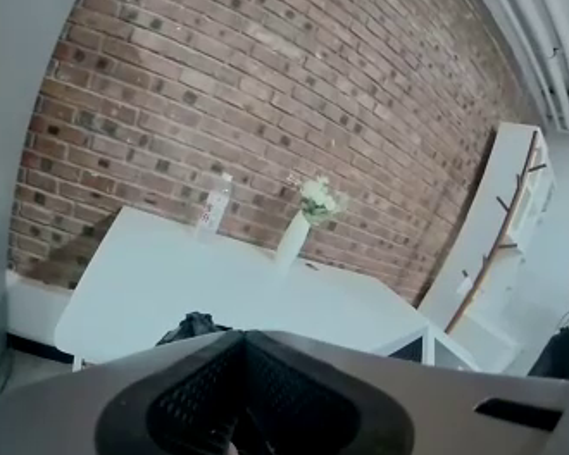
Between the bottle @ (x=216, y=202) and the spot at pixel (x=400, y=192), the greater distance from the camera belongs to the spot at pixel (x=400, y=192).
In camera coordinates, the vase @ (x=302, y=219) has a depth of 858 mm.
Relative to the camera, the spot at pixel (x=64, y=73) sits at a depth of 505 mm.
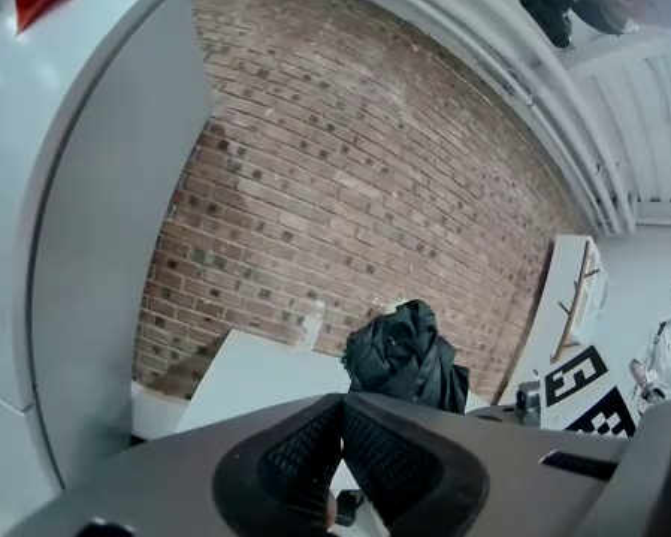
Between the spot at pixel (x=449, y=86) and the umbrella @ (x=407, y=352), the greater distance from the camera belongs to the spot at pixel (x=449, y=86).
In camera coordinates, the spot at pixel (x=160, y=154) has a depth of 480 mm.
Relative to the camera, the spot at pixel (x=199, y=148) sits at a depth of 700 mm.
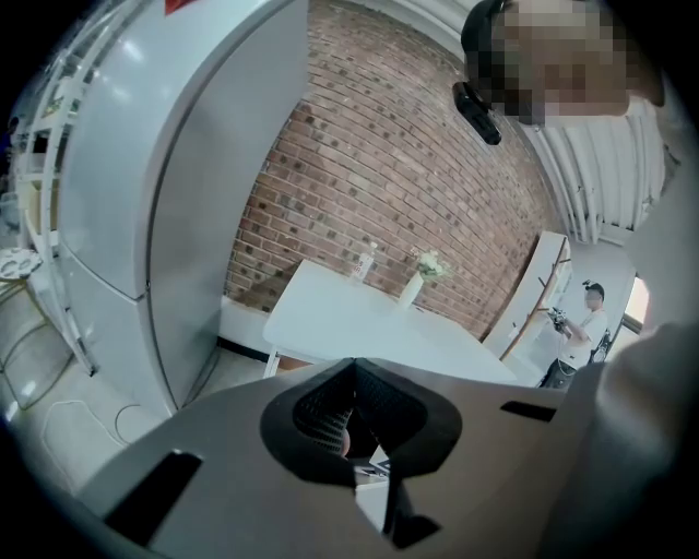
Between the bottle @ (x=364, y=262) and the spot at pixel (x=496, y=219), the greater distance from the camera belongs to the spot at pixel (x=496, y=219).
In camera coordinates, the vase @ (x=415, y=287) has a depth of 800 mm.
Relative to the camera, the spot at pixel (x=431, y=284) sits at a depth of 1001 mm.
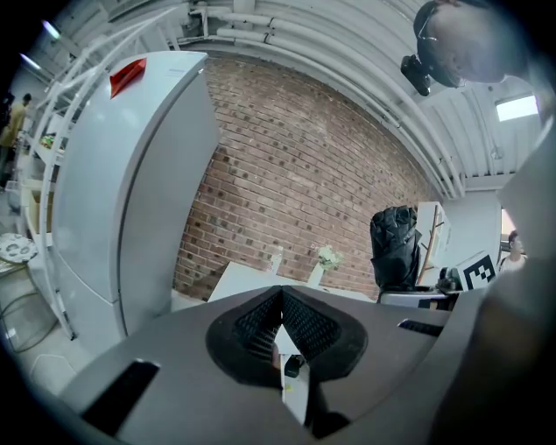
Between the spot at pixel (x=176, y=244) and the umbrella @ (x=396, y=247), the greater distance from the camera belongs to the spot at pixel (x=176, y=244).
In camera coordinates, the spot at pixel (x=358, y=276) has a depth of 1058 mm.
Relative to the camera, the spot at pixel (x=360, y=153) sits at a depth of 985 mm.
